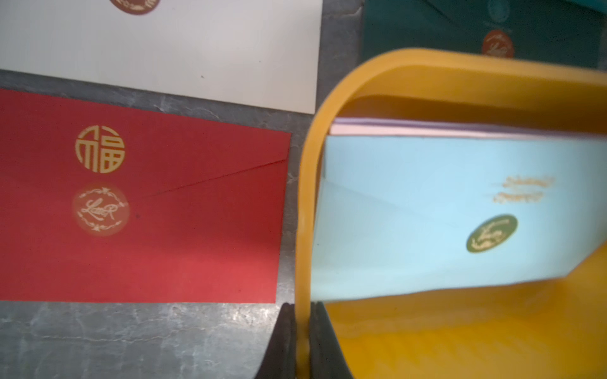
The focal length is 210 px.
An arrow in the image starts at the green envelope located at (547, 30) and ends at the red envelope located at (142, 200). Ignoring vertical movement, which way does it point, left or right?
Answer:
left
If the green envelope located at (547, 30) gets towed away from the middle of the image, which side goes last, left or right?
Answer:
left
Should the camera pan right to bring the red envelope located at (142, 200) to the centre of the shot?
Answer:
no
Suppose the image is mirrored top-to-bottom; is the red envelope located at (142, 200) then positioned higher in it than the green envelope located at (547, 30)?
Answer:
yes
